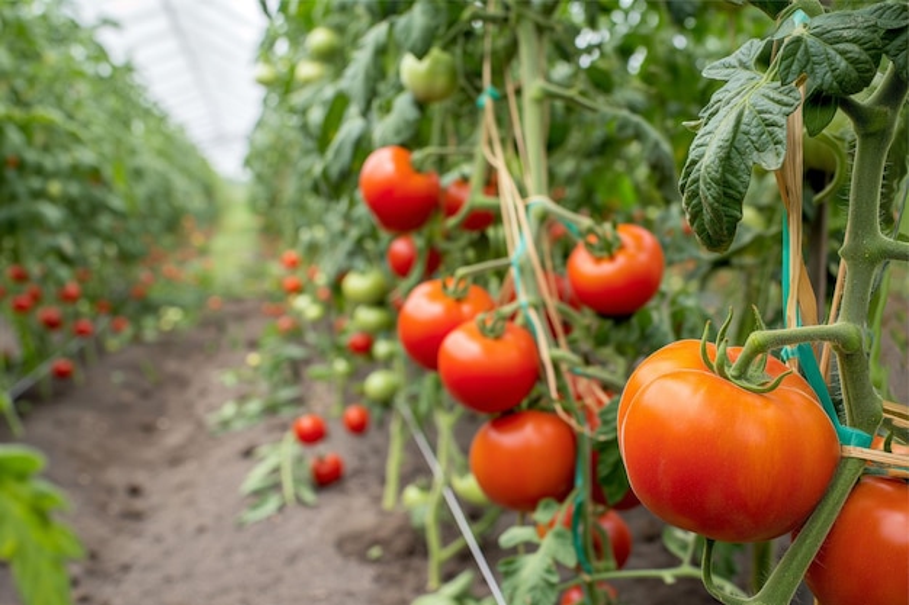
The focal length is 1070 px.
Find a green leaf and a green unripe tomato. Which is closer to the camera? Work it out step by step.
Green leaf: pixel (734, 148), depth ≈ 44.9 cm
Green unripe tomato: pixel (429, 76), depth ≈ 81.2 cm
Depths: 44.9 < 81.2
Answer: green leaf
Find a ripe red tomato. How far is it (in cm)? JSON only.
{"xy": [723, 449], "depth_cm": 43.7}
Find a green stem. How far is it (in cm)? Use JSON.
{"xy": [394, 460], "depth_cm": 133.6}
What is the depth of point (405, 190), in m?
0.79
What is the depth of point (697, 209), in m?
0.46
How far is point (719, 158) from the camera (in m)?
0.45
